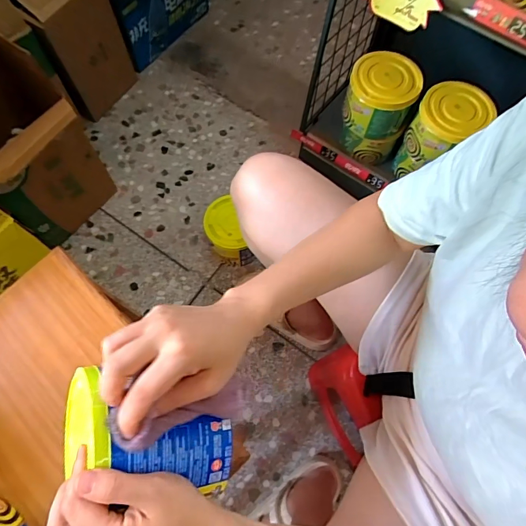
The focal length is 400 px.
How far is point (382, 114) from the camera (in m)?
0.784
